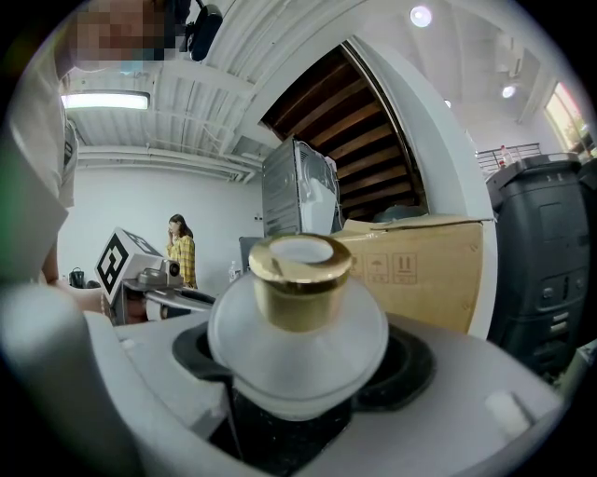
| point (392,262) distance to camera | 28 cm |
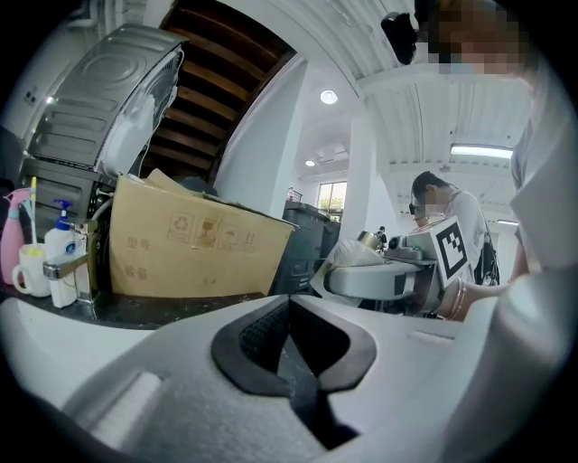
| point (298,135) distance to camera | 80 cm |
